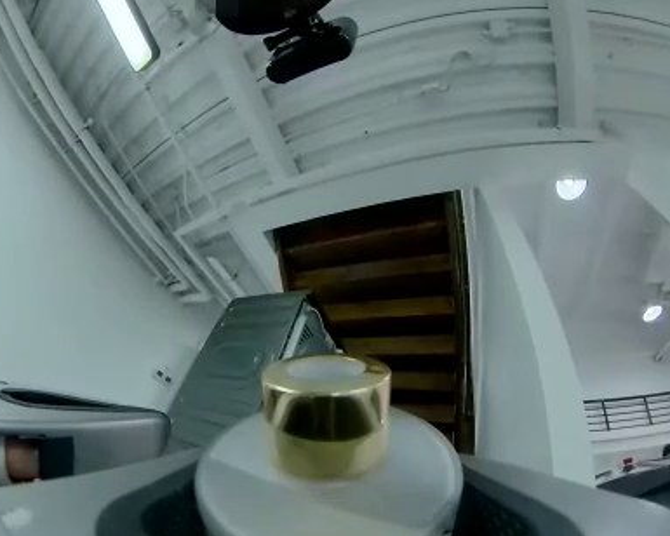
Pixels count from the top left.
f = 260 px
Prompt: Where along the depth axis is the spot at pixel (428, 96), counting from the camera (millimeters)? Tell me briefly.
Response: The estimated depth of the spot at pixel (428, 96) from the camera is 1327 mm.

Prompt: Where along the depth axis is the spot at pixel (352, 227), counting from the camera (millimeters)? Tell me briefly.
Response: The estimated depth of the spot at pixel (352, 227) from the camera is 1829 mm.

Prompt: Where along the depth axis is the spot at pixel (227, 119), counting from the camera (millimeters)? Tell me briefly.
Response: The estimated depth of the spot at pixel (227, 119) from the camera is 1643 mm.

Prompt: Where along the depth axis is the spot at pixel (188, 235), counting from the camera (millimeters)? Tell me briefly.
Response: The estimated depth of the spot at pixel (188, 235) from the camera is 1991 mm.

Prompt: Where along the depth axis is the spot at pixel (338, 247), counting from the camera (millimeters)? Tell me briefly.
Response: The estimated depth of the spot at pixel (338, 247) from the camera is 1838 mm.

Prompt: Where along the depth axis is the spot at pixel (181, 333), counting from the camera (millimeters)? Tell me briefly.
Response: The estimated depth of the spot at pixel (181, 333) from the camera is 2483 mm.

